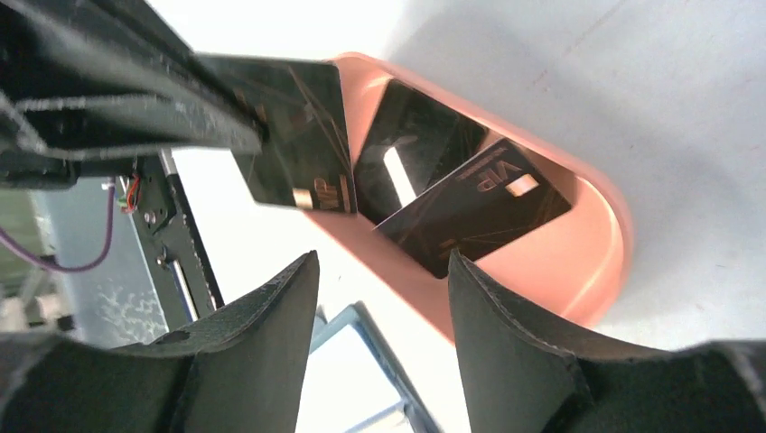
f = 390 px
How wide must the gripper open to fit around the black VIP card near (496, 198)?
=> Close to 4.8 centimetres.
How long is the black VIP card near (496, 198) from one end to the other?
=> It's about 8.6 centimetres long.
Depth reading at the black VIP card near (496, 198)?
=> Roughly 20.5 centimetres.
